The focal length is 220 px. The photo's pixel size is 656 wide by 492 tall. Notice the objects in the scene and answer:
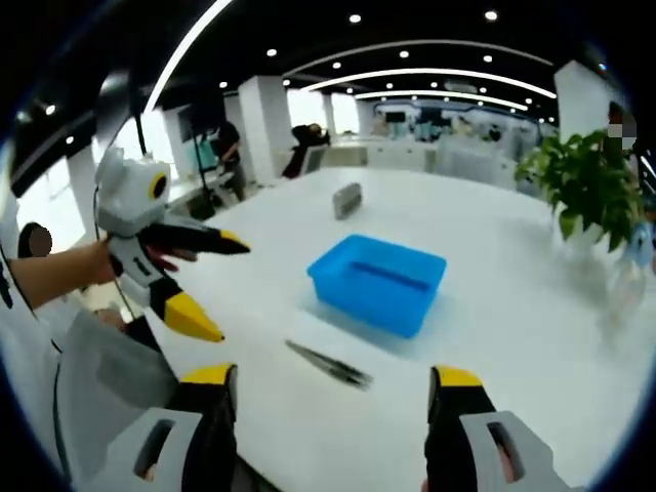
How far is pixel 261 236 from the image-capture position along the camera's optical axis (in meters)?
0.546

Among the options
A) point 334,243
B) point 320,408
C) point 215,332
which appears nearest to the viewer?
point 215,332

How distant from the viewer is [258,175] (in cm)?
413.2

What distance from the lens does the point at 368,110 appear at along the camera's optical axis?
5120 millimetres

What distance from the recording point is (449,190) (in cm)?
70.5

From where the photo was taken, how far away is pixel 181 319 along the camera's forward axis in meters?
0.126

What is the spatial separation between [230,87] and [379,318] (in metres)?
4.965

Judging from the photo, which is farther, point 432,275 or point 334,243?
point 334,243

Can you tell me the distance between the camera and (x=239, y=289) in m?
0.373

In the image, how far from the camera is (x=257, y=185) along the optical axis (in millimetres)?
4290

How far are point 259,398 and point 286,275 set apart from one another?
229mm

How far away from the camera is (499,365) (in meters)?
0.183

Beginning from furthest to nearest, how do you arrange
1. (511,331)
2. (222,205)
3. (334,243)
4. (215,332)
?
1. (222,205)
2. (334,243)
3. (511,331)
4. (215,332)

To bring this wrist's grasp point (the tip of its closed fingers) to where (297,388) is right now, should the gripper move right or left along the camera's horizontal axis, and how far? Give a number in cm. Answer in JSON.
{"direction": "left", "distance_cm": 4.1}

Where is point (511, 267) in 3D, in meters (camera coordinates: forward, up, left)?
(0.318, -0.012, -0.355)

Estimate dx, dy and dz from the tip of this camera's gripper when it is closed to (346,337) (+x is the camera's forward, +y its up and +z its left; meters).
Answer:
(0.140, -0.037, -0.016)

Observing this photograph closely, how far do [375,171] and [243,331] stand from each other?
971mm

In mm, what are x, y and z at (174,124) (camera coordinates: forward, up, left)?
(2774, 2652, 3039)

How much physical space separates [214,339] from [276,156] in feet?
14.098

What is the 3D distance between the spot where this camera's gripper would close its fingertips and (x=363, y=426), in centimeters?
11.4

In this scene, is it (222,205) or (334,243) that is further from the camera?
(222,205)

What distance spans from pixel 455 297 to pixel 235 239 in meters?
0.322

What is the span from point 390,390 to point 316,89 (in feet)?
21.493

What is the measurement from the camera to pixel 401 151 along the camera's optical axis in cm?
234.9

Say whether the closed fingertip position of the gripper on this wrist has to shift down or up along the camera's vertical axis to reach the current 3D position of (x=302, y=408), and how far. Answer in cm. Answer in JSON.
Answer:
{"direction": "down", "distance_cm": 9.5}

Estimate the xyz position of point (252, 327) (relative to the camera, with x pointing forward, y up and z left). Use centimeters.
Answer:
(29.5, -9.8, 11.5)

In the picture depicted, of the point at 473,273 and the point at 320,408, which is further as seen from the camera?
the point at 473,273
